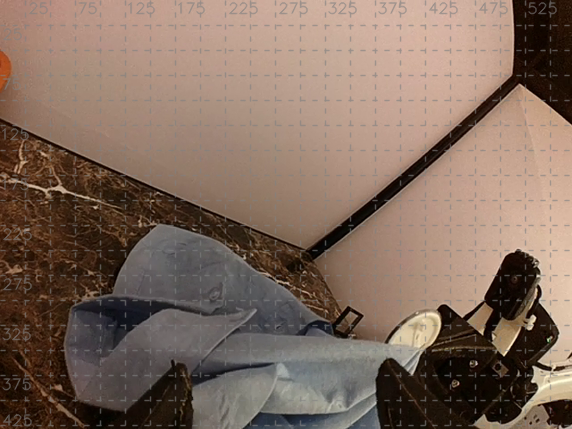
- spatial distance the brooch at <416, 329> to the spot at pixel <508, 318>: 4.5 inches
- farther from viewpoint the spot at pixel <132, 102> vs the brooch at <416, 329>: the spot at pixel <132, 102>
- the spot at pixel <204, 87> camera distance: 18.1 inches
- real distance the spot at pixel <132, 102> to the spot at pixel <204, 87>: 4.7 inches
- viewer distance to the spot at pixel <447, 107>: 29.7 inches
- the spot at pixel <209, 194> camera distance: 25.4 inches
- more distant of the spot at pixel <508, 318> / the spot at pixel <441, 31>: the spot at pixel <441, 31>
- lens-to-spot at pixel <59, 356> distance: 8.4 inches
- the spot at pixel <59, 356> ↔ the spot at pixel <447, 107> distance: 38.7 inches
